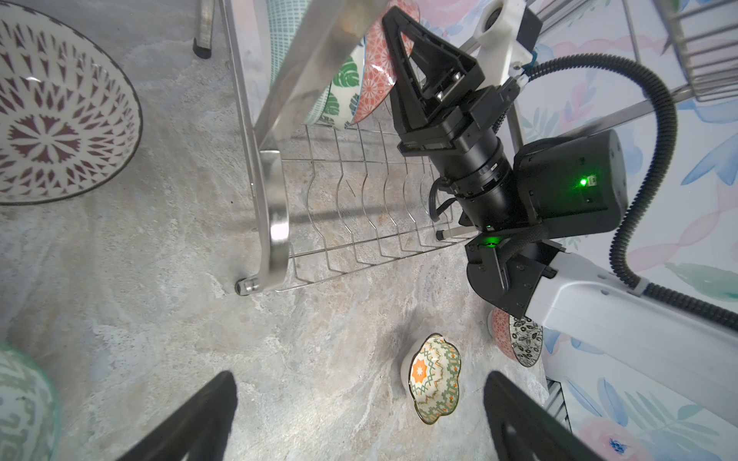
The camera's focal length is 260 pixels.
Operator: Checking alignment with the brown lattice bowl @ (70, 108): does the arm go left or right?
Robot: Left.
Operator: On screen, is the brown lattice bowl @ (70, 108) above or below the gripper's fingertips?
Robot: Above.
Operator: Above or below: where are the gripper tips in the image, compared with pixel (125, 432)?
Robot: Above.
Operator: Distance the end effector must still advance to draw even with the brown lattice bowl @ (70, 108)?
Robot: 15.1cm.
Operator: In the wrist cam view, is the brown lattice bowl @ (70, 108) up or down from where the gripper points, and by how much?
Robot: Up by 8.2cm.
